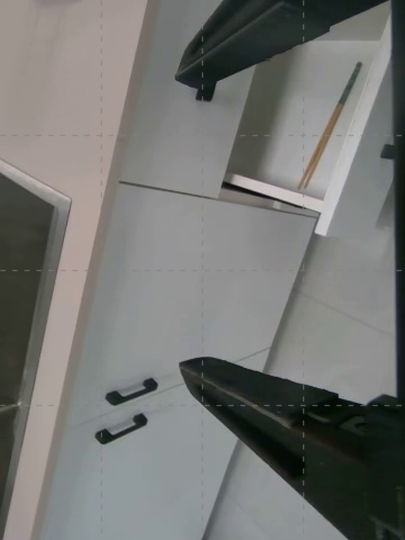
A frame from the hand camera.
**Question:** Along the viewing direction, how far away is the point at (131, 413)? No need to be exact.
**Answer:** approximately 57 centimetres

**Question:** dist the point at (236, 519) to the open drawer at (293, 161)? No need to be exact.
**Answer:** approximately 101 centimetres

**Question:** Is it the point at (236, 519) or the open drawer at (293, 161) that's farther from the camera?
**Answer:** the point at (236, 519)

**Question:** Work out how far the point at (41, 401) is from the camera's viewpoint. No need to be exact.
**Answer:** approximately 47 centimetres

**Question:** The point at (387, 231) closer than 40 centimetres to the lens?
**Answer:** no

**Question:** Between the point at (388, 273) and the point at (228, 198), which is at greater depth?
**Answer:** the point at (388, 273)

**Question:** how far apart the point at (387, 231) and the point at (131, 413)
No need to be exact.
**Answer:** approximately 65 centimetres

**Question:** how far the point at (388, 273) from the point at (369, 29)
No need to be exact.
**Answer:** approximately 50 centimetres

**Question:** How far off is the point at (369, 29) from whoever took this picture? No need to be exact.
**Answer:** approximately 53 centimetres

